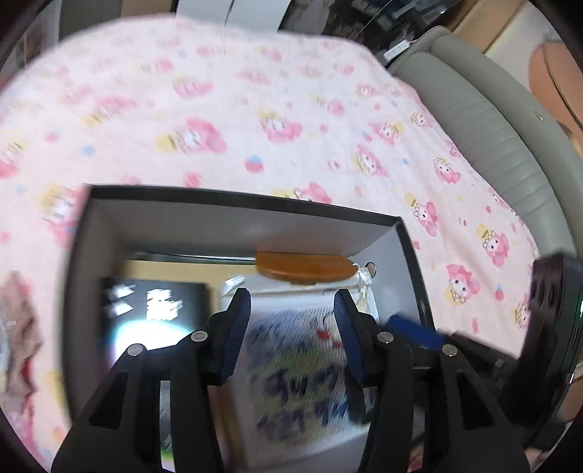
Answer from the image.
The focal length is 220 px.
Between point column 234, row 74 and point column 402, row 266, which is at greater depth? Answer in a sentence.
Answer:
Point column 234, row 74 sits farther back.
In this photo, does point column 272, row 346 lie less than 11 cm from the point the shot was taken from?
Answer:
no
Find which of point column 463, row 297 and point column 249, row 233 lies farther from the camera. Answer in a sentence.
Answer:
Point column 463, row 297 is more distant.
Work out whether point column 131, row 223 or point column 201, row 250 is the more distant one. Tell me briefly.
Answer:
Point column 201, row 250.
